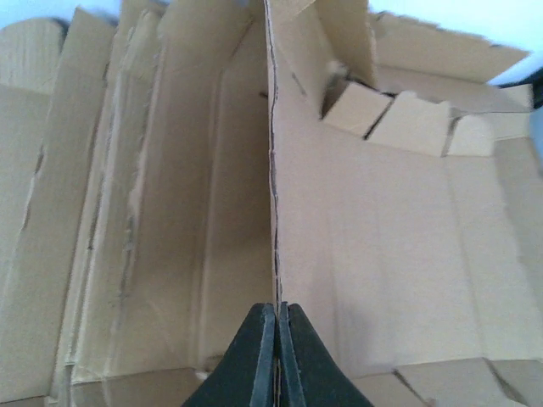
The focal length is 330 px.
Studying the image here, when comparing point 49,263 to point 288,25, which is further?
point 288,25

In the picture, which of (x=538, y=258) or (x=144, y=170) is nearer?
(x=144, y=170)

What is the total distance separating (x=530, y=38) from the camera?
32.3 centimetres

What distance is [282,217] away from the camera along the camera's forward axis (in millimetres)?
218

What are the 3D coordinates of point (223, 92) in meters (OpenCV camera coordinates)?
(-0.031, -0.075, 0.224)

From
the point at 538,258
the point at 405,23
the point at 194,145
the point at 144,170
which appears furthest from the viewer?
the point at 538,258

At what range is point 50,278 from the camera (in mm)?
178

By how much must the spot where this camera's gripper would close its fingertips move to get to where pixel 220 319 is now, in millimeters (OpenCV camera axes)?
(-28, 27, 79)

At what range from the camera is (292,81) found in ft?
0.78

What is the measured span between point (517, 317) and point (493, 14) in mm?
261

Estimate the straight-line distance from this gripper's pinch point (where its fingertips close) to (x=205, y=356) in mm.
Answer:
89

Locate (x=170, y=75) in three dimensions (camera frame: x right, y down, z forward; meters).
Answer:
(-0.060, -0.078, 0.200)

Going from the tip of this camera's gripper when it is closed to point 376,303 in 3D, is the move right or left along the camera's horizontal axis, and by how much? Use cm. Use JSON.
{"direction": "right", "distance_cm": 7.4}

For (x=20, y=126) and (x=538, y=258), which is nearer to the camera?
(x=20, y=126)

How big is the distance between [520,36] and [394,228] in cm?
23.9

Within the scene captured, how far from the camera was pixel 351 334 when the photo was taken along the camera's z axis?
221 mm

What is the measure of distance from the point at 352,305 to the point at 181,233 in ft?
0.42

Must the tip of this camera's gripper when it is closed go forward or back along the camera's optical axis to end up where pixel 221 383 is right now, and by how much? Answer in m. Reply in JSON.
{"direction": "back", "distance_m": 0.042}

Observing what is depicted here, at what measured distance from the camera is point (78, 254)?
186 mm

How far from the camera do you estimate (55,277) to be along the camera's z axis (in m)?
0.18

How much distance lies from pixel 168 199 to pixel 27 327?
0.10 metres

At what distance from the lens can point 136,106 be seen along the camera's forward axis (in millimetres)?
192

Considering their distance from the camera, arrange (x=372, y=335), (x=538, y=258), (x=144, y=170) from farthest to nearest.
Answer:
(x=538, y=258)
(x=372, y=335)
(x=144, y=170)

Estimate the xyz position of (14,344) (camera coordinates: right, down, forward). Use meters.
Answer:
(-0.126, 0.070, 0.162)

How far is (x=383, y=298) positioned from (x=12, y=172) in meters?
0.27

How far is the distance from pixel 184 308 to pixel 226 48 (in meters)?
0.17

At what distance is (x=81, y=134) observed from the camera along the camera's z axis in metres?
0.20
